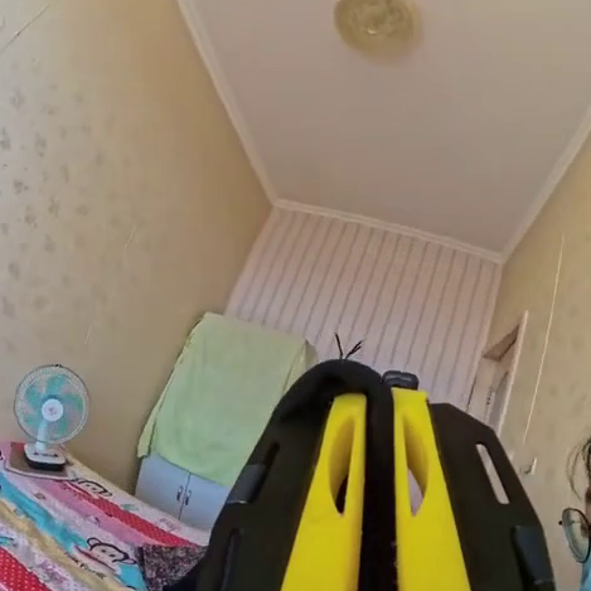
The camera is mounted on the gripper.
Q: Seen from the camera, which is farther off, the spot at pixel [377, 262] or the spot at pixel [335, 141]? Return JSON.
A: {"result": "spot at pixel [377, 262]"}
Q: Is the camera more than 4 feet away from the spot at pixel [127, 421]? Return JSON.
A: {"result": true}
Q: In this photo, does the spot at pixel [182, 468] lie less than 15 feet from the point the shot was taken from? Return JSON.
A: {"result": true}
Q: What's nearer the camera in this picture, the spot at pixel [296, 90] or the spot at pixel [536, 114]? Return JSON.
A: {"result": "spot at pixel [536, 114]"}
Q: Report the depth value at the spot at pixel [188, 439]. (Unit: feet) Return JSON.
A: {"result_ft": 7.2}
